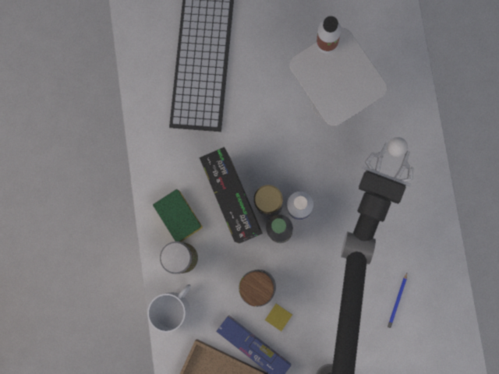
Along the camera's viewing axis, the bottle at 328,35 is 1.30 m out.
From the viewpoint of this photo, the surface at 221,80 is 1.60 m away.
From the surface at 236,333 to the bottle at 328,35 it is 0.71 m.
The z-distance from the camera to the box at 253,347 is 1.50 m.
Taking the can at 268,200 as the reference, the surface at 84,368 is farther away by 0.98 m.
The distance of the box at 253,347 from the can at 268,200 is about 0.35 m.
In this image, the depth of the surface at 178,311 is roughly 1.56 m.
